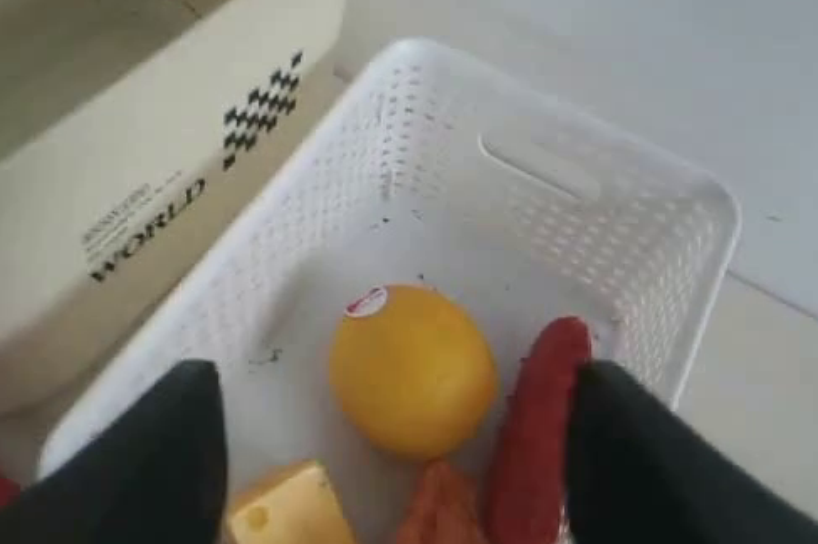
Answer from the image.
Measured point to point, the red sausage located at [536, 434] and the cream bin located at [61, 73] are 0.277 metres apart.
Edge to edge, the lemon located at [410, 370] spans 0.056 metres.
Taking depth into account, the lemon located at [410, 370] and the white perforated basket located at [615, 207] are 0.111 metres apart.
